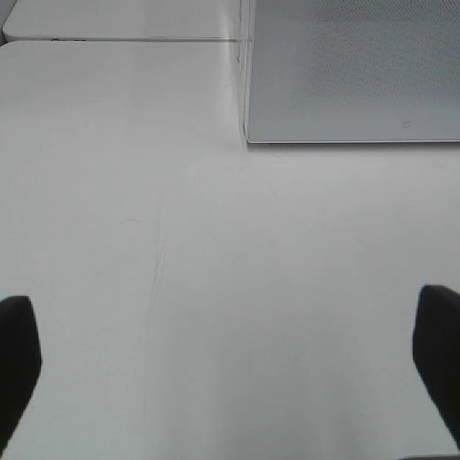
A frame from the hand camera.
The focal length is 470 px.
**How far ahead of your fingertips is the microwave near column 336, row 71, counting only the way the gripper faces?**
0.387m

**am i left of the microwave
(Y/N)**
Y

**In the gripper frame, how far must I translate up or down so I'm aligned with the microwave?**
up by 0.033m

